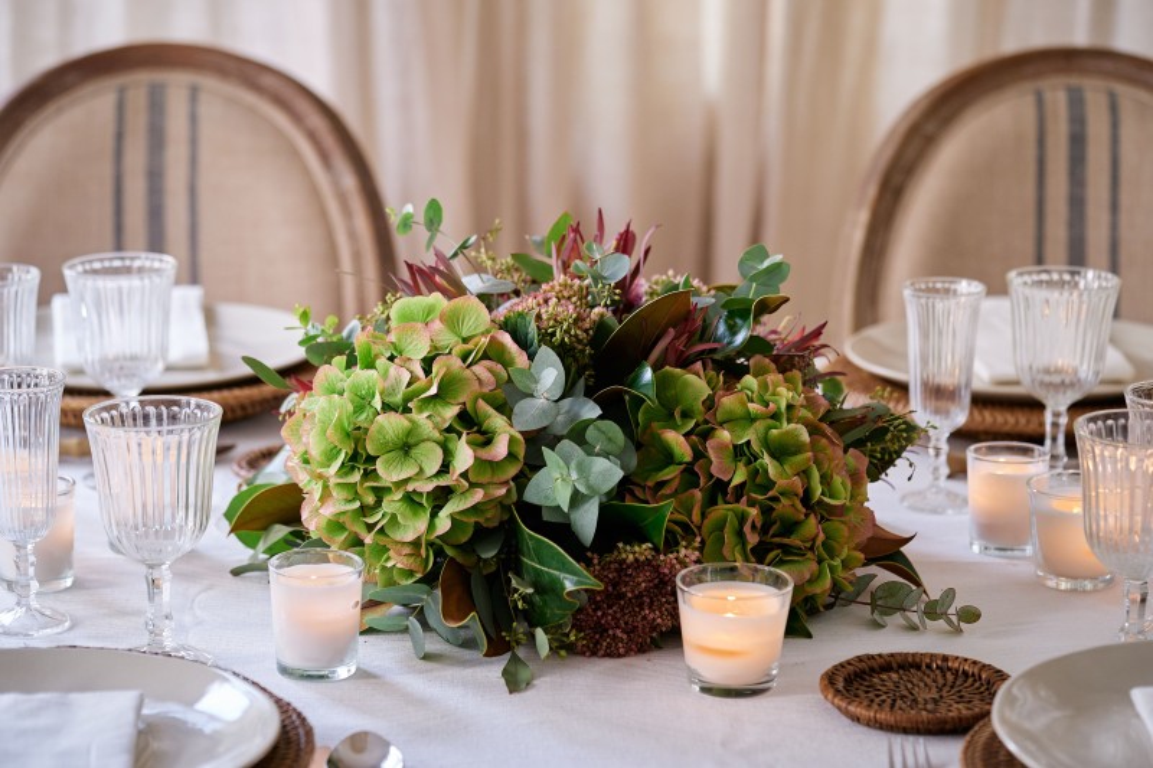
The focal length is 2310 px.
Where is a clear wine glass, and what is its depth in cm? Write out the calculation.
Position in the image: (156, 492)
Edges: (150, 396), (165, 653)
Apparent span = sqrt((165 - 150)**2 + (653 - 396)**2) = 257 px
Physical span ~ 16.6 cm
Depth = focal length * physical span / apparent span = 2310 * 16.6 / 257 = 149.2 cm
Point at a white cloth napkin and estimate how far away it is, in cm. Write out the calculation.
Position in the image: (1002, 347)
Edges: (977, 337), (1136, 375)
Apparent span = sqrt((1136 - 977)**2 + (375 - 337)**2) = 163 px
Physical span ~ 14.6 cm
Depth = focal length * physical span / apparent span = 2310 * 14.6 / 163 = 206.9 cm
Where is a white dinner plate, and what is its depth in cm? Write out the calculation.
Position in the image: (221, 340)
Edges: (36, 360), (299, 337)
Apparent span = sqrt((299 - 36)**2 + (360 - 337)**2) = 264 px
Physical span ~ 24.7 cm
Depth = focal length * physical span / apparent span = 2310 * 24.7 / 264 = 216.1 cm
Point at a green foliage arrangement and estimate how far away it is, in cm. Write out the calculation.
Position in the image: (578, 448)
Edges: (284, 431), (889, 466)
Apparent span = sqrt((889 - 284)**2 + (466 - 431)**2) = 606 px
Physical span ~ 40.1 cm
Depth = focal length * physical span / apparent span = 2310 * 40.1 / 606 = 152.9 cm
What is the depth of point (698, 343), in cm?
160.3
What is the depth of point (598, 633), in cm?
150.5
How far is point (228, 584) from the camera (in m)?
1.630
